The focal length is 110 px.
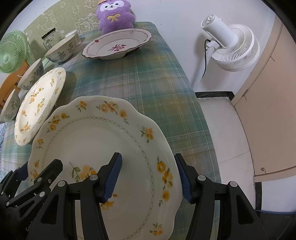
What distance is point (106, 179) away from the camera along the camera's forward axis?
0.243ft

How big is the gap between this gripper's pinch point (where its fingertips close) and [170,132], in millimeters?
43

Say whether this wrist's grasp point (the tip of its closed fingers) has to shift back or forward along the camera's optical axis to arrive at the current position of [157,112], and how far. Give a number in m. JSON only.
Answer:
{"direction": "forward", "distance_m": 0.025}

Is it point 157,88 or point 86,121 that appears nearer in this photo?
point 86,121

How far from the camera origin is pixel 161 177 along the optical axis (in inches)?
3.80

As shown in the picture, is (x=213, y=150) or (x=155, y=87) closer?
(x=213, y=150)

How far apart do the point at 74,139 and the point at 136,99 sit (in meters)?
0.107

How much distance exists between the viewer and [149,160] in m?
0.109

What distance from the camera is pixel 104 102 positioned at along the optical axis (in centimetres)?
12.6

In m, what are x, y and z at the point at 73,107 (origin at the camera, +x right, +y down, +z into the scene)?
(-0.101, -0.026, 0.131)

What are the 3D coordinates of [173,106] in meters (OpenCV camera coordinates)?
(0.038, -0.029, 0.156)

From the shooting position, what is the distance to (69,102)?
17.8 cm

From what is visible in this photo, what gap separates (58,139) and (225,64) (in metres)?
0.585

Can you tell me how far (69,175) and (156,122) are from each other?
141mm

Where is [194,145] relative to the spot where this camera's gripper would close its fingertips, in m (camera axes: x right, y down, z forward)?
(0.057, -0.013, 0.002)

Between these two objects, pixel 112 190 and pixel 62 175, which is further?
pixel 62 175

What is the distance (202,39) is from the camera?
454mm

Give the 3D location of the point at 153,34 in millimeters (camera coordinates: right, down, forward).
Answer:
(20, -291, 273)

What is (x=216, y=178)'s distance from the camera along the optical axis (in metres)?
0.111

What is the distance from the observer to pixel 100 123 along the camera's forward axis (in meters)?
0.134

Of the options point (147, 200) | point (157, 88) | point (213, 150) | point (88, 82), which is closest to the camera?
point (147, 200)

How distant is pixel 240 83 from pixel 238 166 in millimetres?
787

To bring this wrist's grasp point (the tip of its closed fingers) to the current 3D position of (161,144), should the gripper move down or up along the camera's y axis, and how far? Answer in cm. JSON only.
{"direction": "up", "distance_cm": 2.1}

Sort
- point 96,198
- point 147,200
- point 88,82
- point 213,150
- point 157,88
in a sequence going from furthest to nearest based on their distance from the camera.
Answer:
point 88,82 → point 157,88 → point 213,150 → point 147,200 → point 96,198

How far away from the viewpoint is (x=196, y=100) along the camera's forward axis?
0.158 metres

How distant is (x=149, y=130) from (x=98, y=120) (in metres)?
0.071

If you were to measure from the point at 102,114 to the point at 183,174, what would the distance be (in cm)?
11.1
